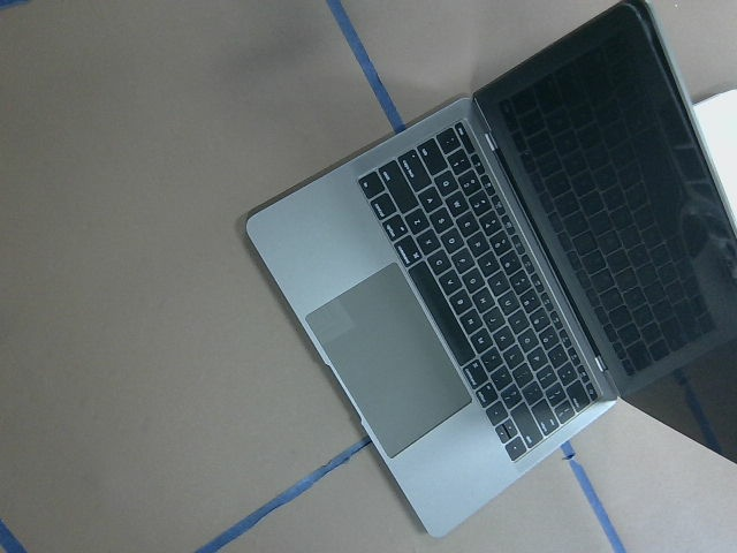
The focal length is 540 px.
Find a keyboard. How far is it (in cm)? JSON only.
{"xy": [433, 198], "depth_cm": 43.5}
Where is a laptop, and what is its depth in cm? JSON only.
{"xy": [518, 262], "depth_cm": 45.9}
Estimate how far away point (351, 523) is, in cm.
43.5
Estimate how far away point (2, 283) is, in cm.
35.8
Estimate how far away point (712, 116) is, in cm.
49.9
